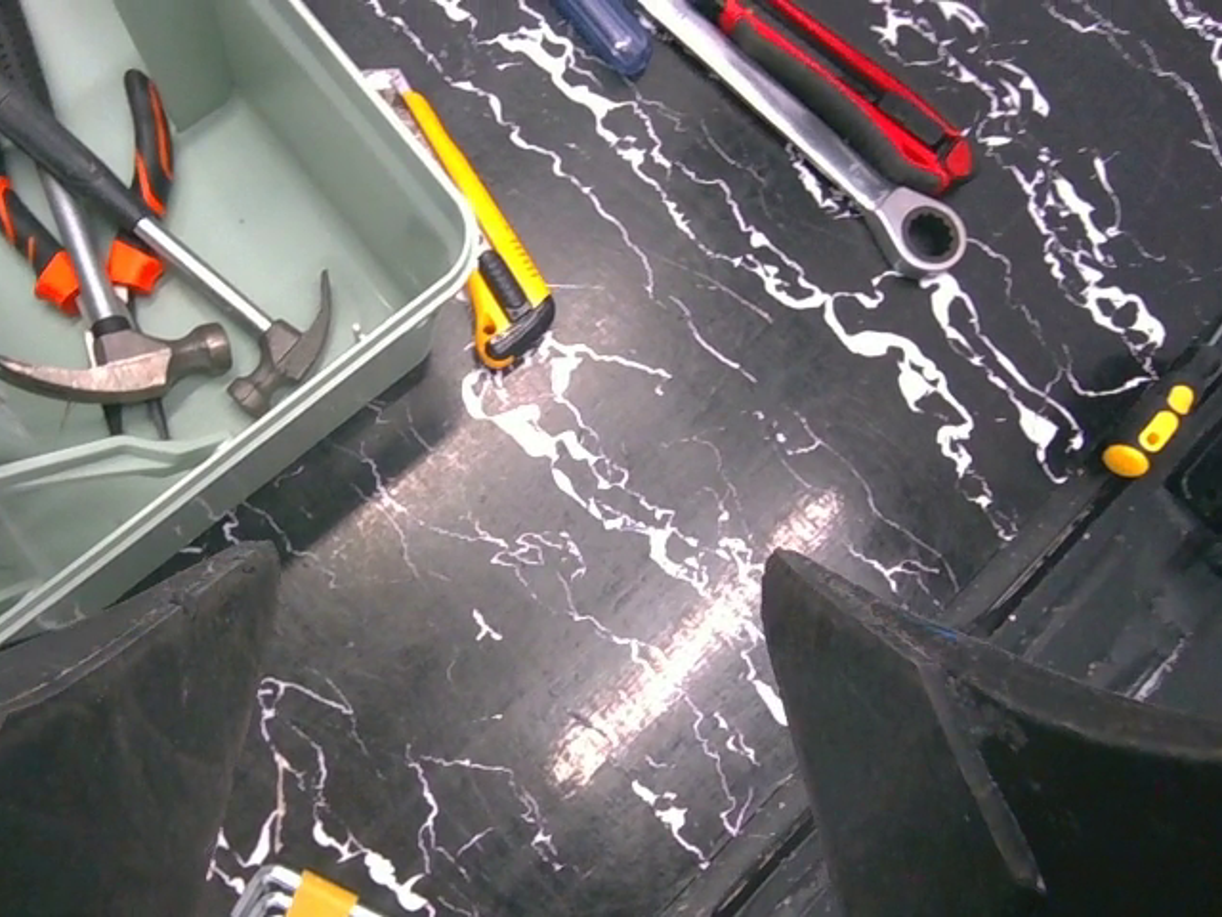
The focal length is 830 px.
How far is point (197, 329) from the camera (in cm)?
32.8
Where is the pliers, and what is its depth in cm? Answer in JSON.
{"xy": [130, 258], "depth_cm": 32.9}
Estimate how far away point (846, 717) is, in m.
0.110
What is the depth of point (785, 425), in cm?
36.7
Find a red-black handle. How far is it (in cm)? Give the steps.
Pixel: (862, 100)
Edges: (815, 114), (865, 56)
Apparent size = √((865 - 815)² + (114 - 56)²) = 77 px
Real size ≈ 3.4 cm
Distance = focal length · real size / apparent size = 830 · 3.4 / 77 = 36.6 cm
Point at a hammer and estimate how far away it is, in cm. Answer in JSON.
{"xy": [0, 104], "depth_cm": 31.3}
